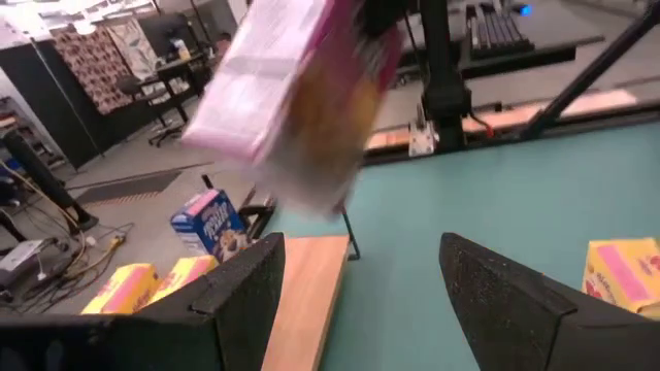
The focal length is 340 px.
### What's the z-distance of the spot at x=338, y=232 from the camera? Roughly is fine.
Depth: 57 centimetres.

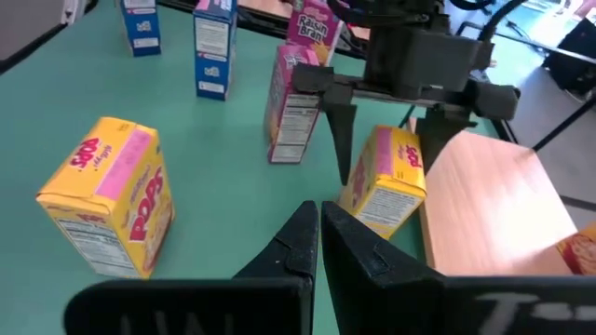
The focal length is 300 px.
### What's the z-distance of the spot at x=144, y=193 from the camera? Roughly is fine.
Depth: 22 centimetres.

